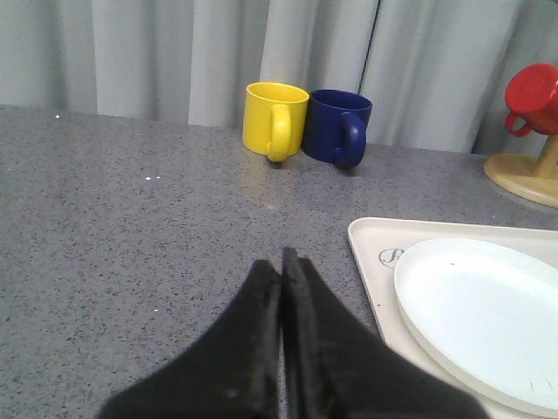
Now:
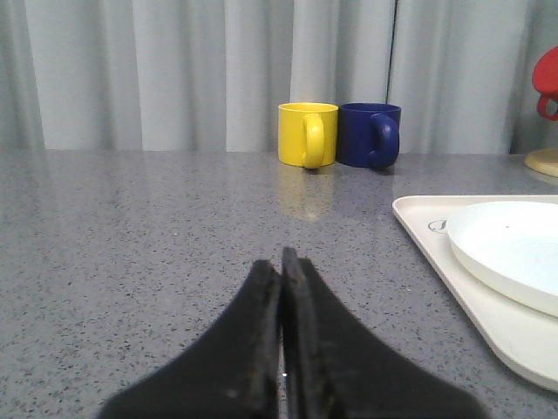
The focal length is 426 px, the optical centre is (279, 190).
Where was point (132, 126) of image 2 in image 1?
[86, 85]
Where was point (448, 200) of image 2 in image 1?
[402, 223]
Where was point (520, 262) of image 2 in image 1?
[456, 312]
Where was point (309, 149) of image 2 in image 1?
[274, 142]
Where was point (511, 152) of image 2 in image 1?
[473, 151]
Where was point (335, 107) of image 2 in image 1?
[305, 96]
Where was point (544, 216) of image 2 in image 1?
[488, 254]
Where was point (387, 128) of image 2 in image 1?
[355, 130]
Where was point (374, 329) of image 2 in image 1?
hidden
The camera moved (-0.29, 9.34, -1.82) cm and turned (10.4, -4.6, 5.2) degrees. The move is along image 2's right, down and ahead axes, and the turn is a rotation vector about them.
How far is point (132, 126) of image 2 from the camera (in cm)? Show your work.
In image 1: (86, 85)
Lens distortion: small
Without the rotation = (86, 85) rotated by (-10.4, 4.6, -5.2) degrees = (125, 182)
Disparity in y = 182 − 126 = 56 px
Pixels from centre = 182 − 190 = -8 px
Depth = (focal length × move down − pixels from centre × move ahead) / disparity = (426 × 9.34 − (-8) × (-1.82)) / 56 = (3978.84 − 14.56) / 56 = 3964.28 / 56 = 70.8 cm
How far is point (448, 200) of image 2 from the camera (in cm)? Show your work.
In image 1: (402, 223)
Lens distortion: small
Without the rotation = (402, 223) rotated by (-10.4, 4.6, -5.2) degrees = (451, 291)
Disparity in y = 291 − 200 = 91 px
Pixels from centre = 291 − 190 = 101 px
Depth = (focal length × move down − pixels from centre × move ahead) / disparity = (426 × 9.34 − 101 × (-1.82)) / 91 = (3978.84 − (-183.82)) / 91 = 4162.66 / 91 = 45.7 cm
